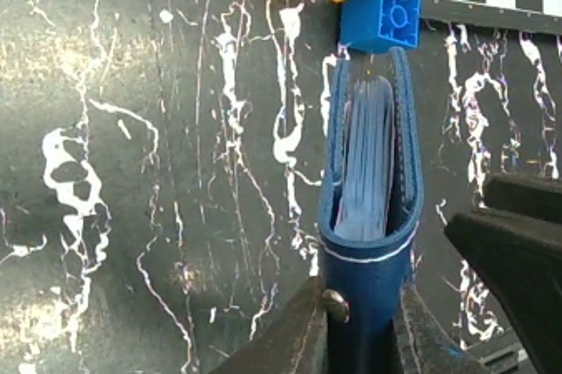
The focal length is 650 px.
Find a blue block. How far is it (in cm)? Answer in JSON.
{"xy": [378, 17], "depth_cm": 38.9}
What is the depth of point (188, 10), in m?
0.353
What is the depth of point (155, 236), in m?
0.349
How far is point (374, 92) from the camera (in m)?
0.142
